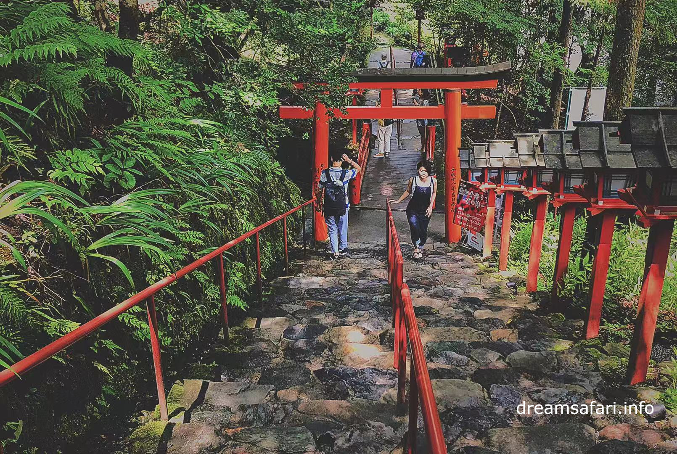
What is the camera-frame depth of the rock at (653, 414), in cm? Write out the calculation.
Edge pixels: (643, 413), (666, 413)
Real span across the line of sight ≈ 15.6 cm
Span in pixels = 666 − 643 = 23 px
Focal length ≈ 480 px
Distance = focal length × real span ÷ span in pixels = 480 × 15.6 ÷ 23 = 325.6 cm
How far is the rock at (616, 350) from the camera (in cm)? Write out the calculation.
Edge pixels: (603, 348), (629, 350)
Real span across the line of sight ≈ 24.3 cm
Span in pixels = √((629 − 603)² + (350 − 348)²) = 26 px
Distance = focal length × real span ÷ span in pixels = 480 × 24.3 ÷ 26 = 448.6 cm
